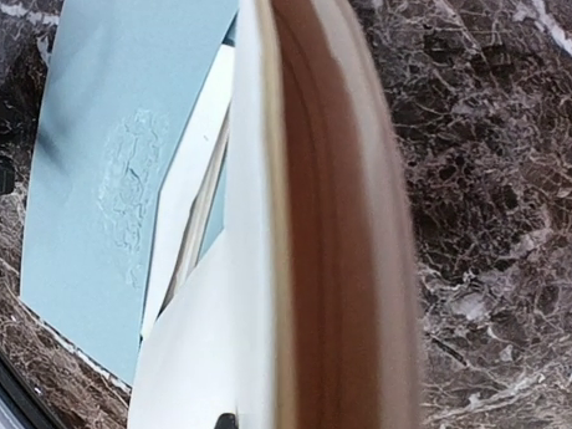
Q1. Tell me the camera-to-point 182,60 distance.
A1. From where the picture was taken, point 182,60 is about 6.0 inches away.

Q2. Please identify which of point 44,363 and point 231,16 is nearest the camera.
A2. Looking at point 44,363 and point 231,16, what sits nearer the lens is point 231,16.

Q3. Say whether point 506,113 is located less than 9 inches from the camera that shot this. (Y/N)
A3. Y

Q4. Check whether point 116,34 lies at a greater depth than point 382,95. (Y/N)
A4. Y

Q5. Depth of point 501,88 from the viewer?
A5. From the lens, point 501,88 is about 4.7 inches away.

